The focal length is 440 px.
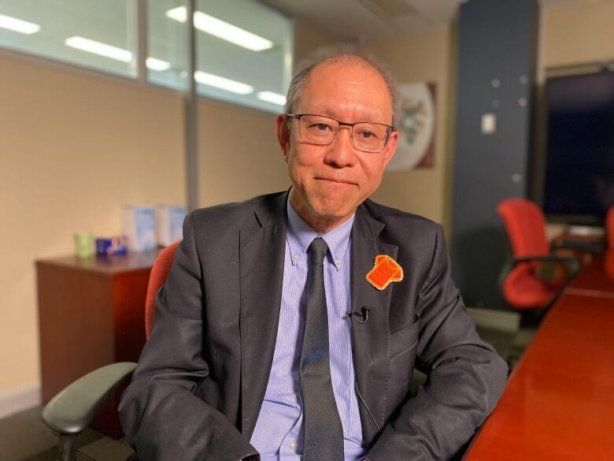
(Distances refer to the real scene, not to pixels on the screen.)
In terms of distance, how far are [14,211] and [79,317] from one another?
2.01 feet

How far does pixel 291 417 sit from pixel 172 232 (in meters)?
1.87

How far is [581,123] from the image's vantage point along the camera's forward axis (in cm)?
339

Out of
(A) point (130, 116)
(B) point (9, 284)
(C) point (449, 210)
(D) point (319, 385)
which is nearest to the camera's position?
(D) point (319, 385)

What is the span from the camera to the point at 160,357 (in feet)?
3.07

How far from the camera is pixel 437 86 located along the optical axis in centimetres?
406

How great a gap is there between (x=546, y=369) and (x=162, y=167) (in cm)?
245

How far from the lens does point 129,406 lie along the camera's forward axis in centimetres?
91

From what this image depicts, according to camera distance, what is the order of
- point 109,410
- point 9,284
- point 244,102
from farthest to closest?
point 244,102
point 9,284
point 109,410

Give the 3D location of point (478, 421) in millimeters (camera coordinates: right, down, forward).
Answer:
(337, 377, 869)

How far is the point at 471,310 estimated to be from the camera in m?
1.13

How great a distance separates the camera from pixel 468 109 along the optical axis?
11.9ft

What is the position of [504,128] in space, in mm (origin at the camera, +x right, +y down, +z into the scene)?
(1568, -814, 3510)

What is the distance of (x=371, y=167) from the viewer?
971 mm

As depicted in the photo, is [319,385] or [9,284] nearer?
[319,385]

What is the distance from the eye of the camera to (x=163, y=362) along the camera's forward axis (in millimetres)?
937

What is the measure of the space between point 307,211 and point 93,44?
6.70 ft

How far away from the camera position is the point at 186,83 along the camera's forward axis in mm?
2873

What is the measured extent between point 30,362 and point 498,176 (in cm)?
342

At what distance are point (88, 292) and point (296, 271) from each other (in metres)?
1.35

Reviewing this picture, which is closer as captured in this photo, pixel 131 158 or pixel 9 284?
pixel 9 284

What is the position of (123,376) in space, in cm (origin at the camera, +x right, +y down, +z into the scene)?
(-42, 33, 100)

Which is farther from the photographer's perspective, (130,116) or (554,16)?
(554,16)
